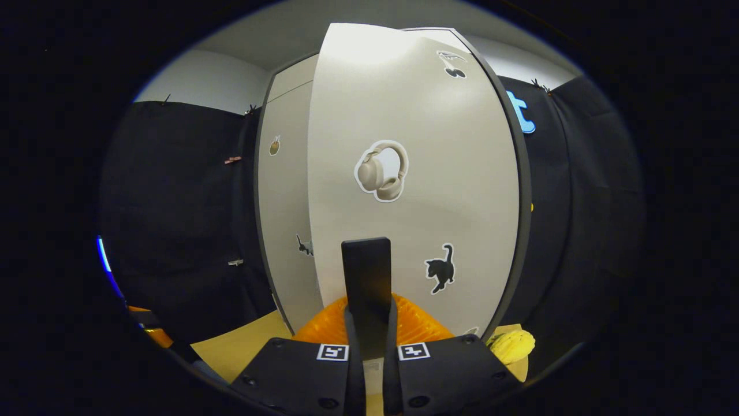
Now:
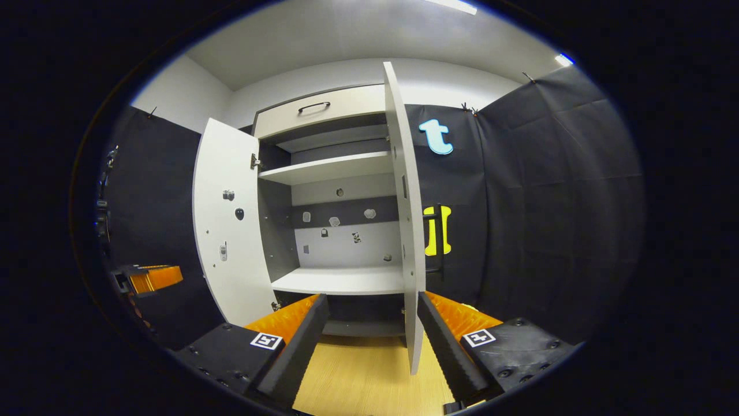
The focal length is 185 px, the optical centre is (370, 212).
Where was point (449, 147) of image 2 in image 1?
[531, 125]
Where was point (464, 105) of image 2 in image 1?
[535, 81]
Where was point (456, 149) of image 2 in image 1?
[539, 130]
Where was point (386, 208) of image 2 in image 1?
hidden
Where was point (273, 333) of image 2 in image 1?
on the gripper
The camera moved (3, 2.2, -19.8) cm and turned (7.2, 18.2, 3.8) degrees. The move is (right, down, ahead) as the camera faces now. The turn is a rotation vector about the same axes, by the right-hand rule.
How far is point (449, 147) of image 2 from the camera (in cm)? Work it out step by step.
In image 1: (531, 125)
Lens distortion: too large to triangulate
Estimated depth ~ 88.1 cm
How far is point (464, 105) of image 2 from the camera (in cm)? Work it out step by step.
In image 1: (535, 81)
Lens distortion: too large to triangulate
Estimated depth ~ 92.5 cm
